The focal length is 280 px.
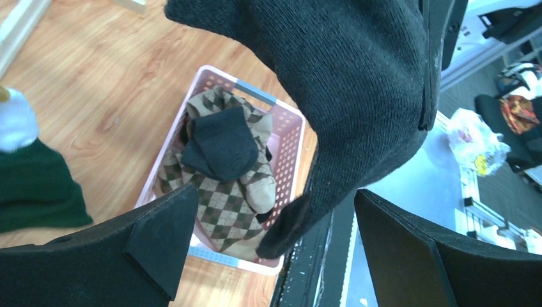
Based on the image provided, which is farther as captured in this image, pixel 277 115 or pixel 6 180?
pixel 277 115

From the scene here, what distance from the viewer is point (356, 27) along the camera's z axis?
110 millimetres

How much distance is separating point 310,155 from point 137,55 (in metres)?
0.394

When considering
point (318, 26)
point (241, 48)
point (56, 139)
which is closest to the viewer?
point (318, 26)

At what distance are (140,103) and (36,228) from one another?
23.3 cm

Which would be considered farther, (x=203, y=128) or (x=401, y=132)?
(x=203, y=128)

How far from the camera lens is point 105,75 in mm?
461

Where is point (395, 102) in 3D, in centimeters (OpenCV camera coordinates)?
(4.9, -2.2, 11.1)

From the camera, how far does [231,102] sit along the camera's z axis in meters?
0.460

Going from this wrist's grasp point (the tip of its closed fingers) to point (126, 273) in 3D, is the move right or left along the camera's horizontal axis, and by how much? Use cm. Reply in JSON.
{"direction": "left", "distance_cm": 4.3}

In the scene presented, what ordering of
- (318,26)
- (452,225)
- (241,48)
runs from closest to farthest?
(318,26)
(241,48)
(452,225)

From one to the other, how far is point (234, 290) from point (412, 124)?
1.308 ft

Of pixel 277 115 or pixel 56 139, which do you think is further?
pixel 277 115

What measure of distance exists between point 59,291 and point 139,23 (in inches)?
23.56

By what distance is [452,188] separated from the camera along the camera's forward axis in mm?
828

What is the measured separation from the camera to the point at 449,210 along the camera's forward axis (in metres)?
0.774

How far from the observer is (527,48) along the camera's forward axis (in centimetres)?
444.6

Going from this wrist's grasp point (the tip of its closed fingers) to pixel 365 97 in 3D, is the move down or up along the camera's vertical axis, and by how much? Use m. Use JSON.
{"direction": "up", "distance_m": 0.042}

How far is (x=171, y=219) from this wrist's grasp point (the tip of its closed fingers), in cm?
5.6

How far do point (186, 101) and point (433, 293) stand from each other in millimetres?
399

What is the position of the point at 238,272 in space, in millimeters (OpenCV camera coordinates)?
(-60, 184, 438)

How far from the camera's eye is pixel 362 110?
0.370 feet

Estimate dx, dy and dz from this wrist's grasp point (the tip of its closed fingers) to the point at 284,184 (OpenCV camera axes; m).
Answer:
(0.015, 0.029, 0.324)

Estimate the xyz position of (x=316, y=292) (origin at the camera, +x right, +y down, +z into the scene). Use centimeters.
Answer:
(7.2, 24.0, 48.4)

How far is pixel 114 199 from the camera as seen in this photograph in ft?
1.300

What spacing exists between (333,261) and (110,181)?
408mm

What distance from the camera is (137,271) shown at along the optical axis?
0.286 feet
